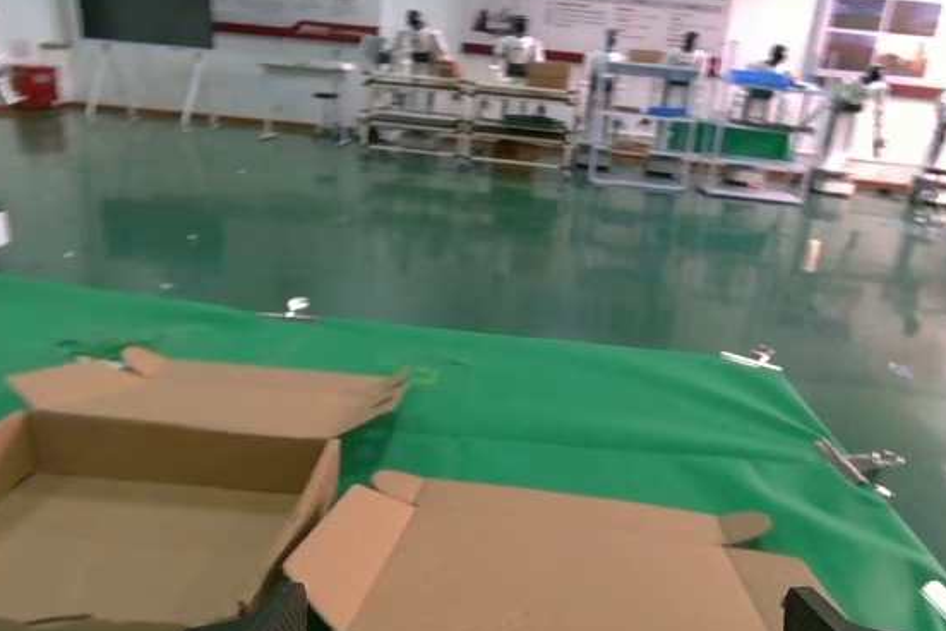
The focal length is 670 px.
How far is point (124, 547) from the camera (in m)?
0.448
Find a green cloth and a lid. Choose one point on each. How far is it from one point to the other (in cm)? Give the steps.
Green cloth: pixel (694, 431), depth ~ 67.8 cm
Lid: pixel (225, 396), depth ~ 62.9 cm
Offset across the image ~ 45.6 cm
Depth offset = 67.8 - 62.9 = 4.9 cm
Distance = sqrt(offset across the image**2 + depth offset**2) = sqrt(45.6**2 + 4.9**2) = 45.9 cm
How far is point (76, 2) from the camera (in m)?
6.106
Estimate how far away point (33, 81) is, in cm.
608.6
